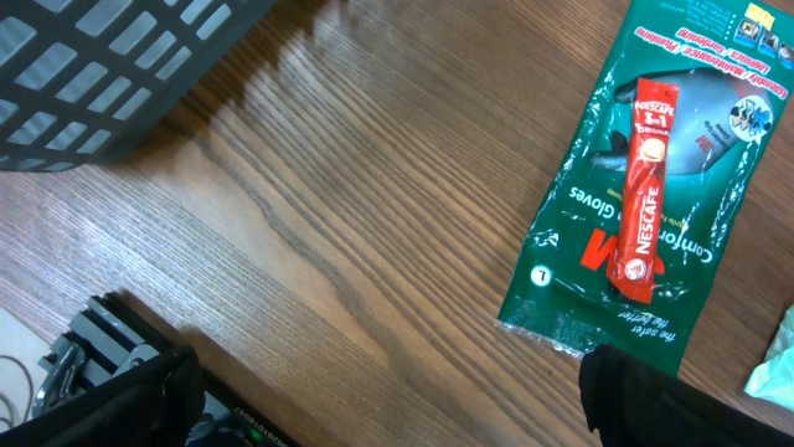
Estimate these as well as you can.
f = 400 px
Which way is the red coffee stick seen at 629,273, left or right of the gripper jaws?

That's right.

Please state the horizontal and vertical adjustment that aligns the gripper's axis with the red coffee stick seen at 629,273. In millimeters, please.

Go 162mm to the right and 82mm down.

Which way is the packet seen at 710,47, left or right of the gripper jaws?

That's right.

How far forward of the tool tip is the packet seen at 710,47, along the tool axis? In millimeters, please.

Looks like 244mm.

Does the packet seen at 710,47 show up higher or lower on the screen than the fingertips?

In the picture, the packet seen at 710,47 appears higher than the fingertips.

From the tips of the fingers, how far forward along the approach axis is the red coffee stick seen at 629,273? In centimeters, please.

Close to 16.6cm.

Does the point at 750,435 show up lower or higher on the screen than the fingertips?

The point at 750,435 is lower in the picture.

